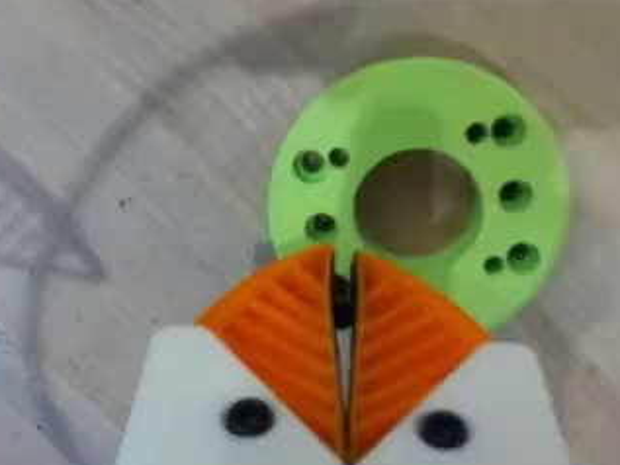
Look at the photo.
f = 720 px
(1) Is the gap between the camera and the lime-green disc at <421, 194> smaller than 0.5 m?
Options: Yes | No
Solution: Yes
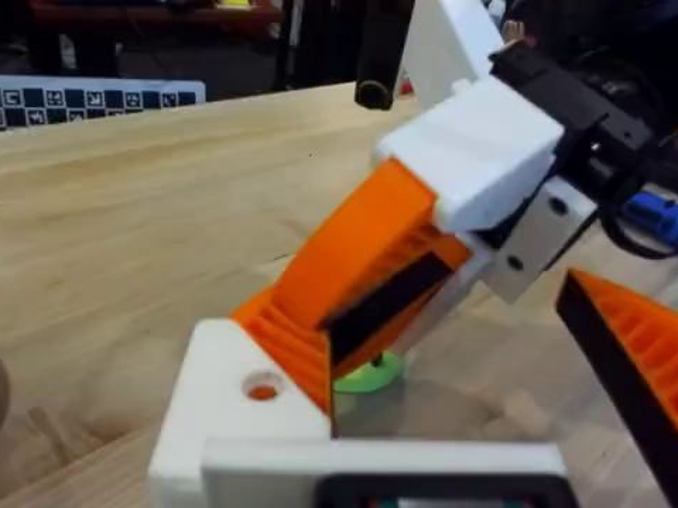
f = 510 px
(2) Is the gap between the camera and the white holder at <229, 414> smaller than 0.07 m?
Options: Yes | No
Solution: No
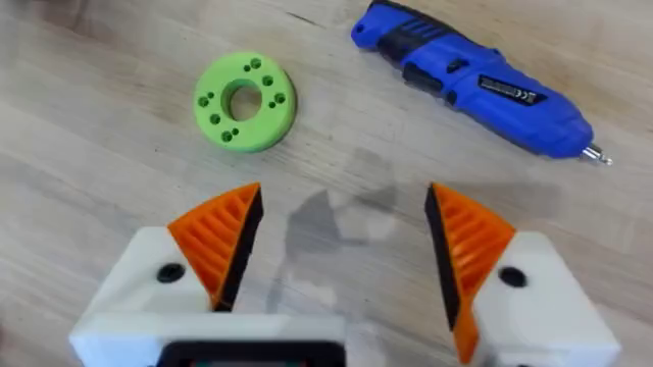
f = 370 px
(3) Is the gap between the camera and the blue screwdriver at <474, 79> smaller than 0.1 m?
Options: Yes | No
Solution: No
